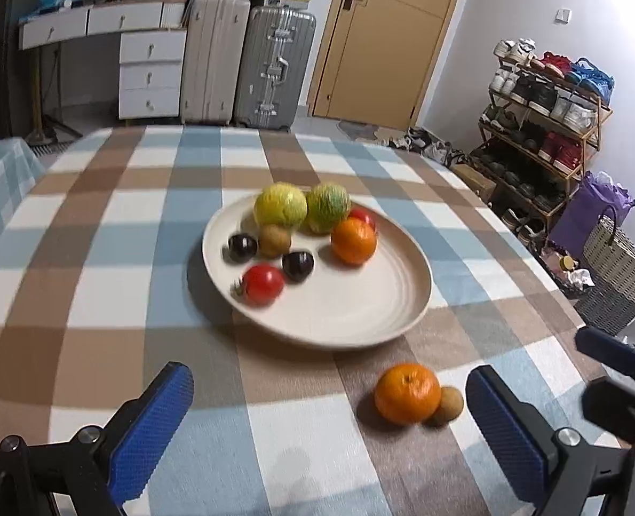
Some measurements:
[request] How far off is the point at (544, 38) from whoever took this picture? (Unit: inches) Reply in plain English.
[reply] 60.0 in, roughly.
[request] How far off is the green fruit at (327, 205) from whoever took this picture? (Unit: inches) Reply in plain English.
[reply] 14.0 in, roughly.
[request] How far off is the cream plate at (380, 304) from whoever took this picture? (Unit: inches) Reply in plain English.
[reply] 12.4 in, roughly.
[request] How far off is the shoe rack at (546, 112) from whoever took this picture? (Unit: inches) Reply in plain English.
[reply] 53.8 in, roughly.
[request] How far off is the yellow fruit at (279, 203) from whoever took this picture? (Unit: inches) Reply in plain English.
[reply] 12.9 in, roughly.
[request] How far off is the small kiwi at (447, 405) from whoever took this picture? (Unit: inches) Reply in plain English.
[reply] 8.5 in, roughly.
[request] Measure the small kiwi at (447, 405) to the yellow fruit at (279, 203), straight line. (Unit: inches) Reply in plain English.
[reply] Looks like 9.5 in.
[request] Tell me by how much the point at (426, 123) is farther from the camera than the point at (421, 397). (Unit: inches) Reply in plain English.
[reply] About 107.3 in.
